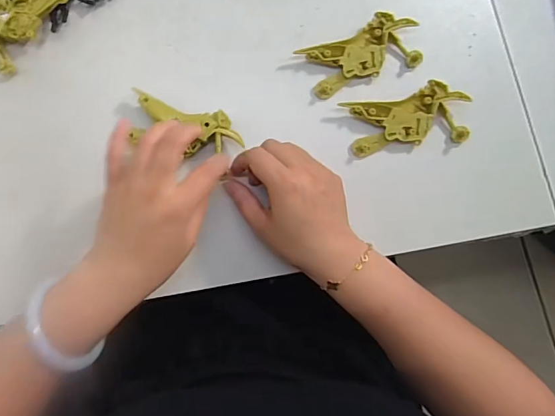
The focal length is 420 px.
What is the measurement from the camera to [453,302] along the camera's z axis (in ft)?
4.190

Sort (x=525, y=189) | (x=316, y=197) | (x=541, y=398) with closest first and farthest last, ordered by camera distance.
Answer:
(x=316, y=197), (x=541, y=398), (x=525, y=189)

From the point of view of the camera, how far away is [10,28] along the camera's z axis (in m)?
0.327

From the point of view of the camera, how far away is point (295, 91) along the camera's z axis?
38.2 centimetres

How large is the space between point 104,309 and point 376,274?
0.652ft

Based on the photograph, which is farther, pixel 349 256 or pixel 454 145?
pixel 454 145

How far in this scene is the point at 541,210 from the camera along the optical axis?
16.41 inches

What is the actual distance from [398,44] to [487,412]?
290 millimetres

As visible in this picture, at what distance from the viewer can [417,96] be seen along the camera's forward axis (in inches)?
15.10

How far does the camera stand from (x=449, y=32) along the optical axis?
1.316ft

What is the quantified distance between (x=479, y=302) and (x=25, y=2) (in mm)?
1271

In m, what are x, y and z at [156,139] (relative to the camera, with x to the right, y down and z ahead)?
(-0.087, -0.049, 0.288)

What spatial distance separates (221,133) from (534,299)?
3.831 feet

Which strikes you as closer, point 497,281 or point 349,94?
point 349,94

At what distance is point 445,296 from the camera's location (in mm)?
1272

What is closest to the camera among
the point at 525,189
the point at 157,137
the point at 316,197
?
the point at 157,137

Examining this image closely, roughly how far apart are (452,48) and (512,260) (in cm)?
98.7

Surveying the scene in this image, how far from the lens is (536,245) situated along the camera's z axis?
4.081 ft

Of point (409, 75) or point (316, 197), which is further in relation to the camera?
point (409, 75)

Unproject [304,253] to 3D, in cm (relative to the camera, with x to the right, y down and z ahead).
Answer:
(1.7, 3.2, 34.0)

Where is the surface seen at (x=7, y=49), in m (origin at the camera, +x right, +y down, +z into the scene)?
(-0.250, -0.146, 0.341)

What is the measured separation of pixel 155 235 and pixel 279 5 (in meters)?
0.242

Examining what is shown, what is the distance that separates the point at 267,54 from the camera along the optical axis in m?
0.381
